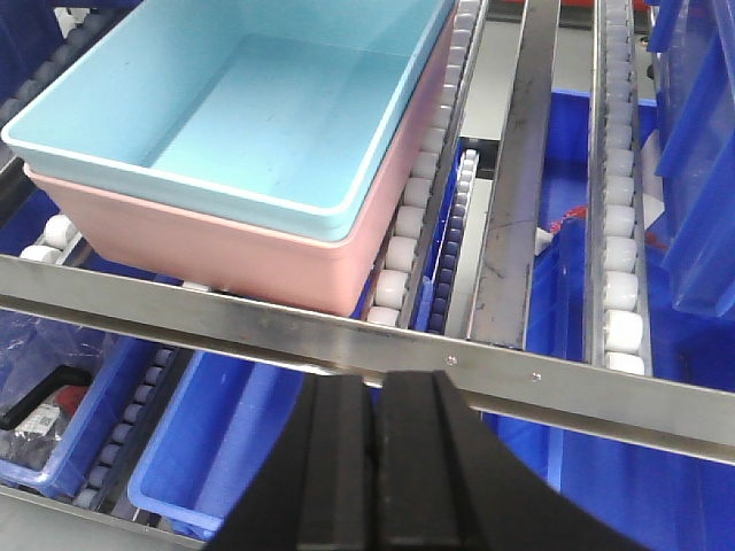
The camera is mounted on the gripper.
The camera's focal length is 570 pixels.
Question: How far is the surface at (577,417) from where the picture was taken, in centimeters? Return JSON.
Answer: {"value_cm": 42.9}

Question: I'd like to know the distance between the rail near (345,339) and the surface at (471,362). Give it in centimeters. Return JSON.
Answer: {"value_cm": 9.3}

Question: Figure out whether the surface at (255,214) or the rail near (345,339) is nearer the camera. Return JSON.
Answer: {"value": "surface at (255,214)"}

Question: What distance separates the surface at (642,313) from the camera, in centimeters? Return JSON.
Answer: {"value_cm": 43.0}

